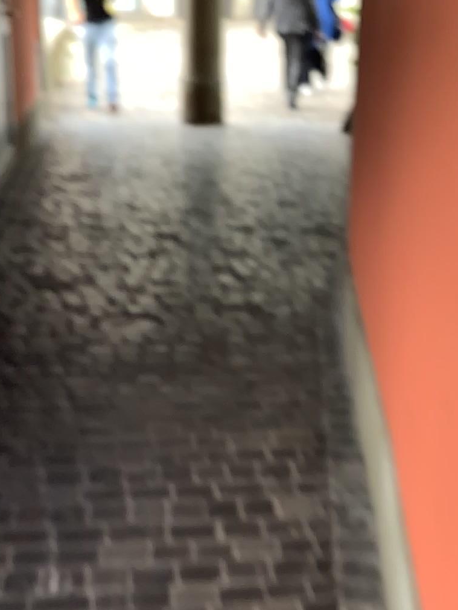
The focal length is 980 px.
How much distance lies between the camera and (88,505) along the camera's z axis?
2552mm

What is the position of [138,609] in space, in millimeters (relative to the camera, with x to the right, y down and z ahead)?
(-196, 664, 2142)

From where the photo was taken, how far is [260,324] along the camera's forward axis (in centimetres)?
387

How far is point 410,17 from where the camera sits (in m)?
2.50

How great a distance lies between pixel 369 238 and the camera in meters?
2.83

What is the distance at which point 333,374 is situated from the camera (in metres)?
3.43

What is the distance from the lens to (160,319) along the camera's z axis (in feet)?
12.7

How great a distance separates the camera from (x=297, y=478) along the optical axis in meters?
2.71

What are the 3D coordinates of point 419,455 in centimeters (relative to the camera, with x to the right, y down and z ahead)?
(37, 30, 189)

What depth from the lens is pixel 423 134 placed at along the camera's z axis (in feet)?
7.53

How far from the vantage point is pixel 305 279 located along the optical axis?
449 centimetres
